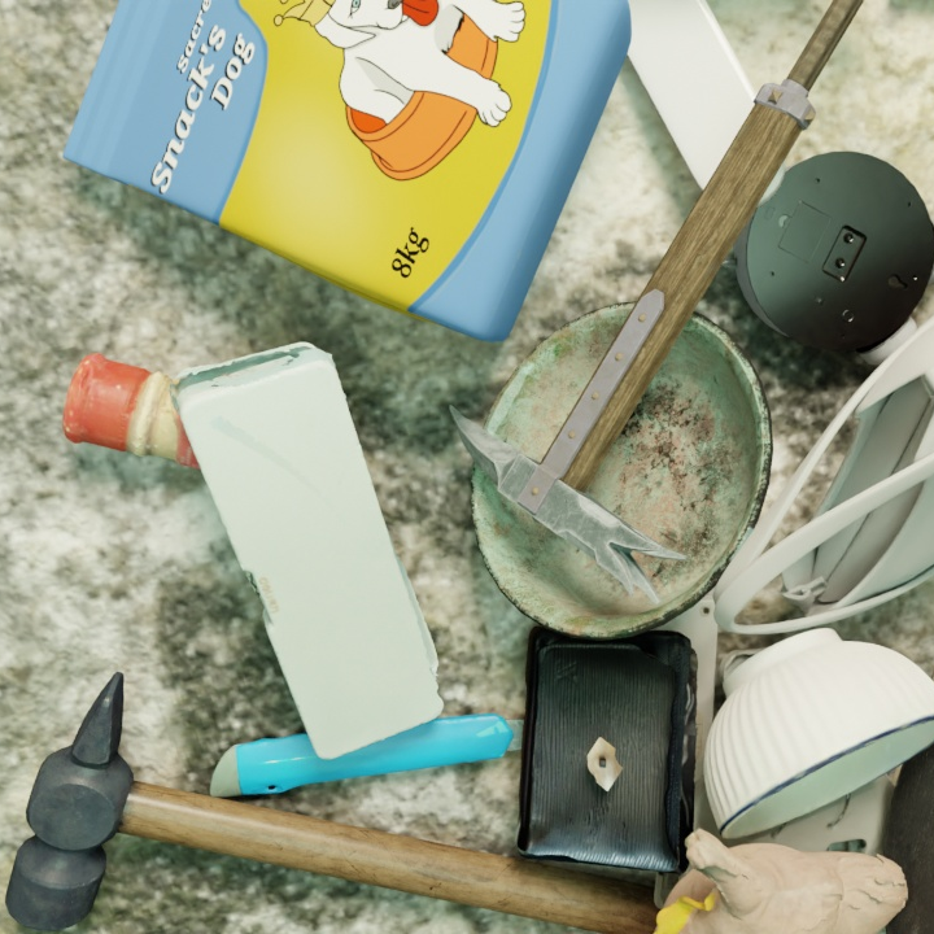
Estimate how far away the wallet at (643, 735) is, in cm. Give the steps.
Opposite edges: (606, 640), (606, 868)
True size parallel to the image plane ≈ 11.3 cm
Size in pixels = 868 − 640 = 228 px
Focal length ≈ 1190 px
Depth = focal length × true size / size in pixels = 1190 × 11.3 / 228 = 59.0 cm
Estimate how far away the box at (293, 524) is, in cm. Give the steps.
Opposite edges: (243, 356), (377, 742)
True size parallel to the image plane ≈ 18.5 cm
Size in pixels = √((377 − 243)² + (742 − 356)²) = 409 px
Depth = focal length × true size / size in pixels = 1190 × 18.5 / 409 = 53.8 cm
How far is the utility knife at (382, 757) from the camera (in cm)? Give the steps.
Opposite edges: (212, 775), (520, 730)
True size parallel to the image plane ≈ 15.9 cm
Size in pixels = √((520 − 212)² + (775 − 730)²) = 311 px
Depth = focal length × true size / size in pixels = 1190 × 15.9 / 311 = 60.8 cm
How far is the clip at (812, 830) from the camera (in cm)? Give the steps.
Opposite edges: (704, 774), (894, 774)
True size parallel to the image plane ≈ 9.8 cm
Size in pixels = 894 − 704 = 190 px
Depth = focal length × true size / size in pixels = 1190 × 9.8 / 190 = 61.4 cm
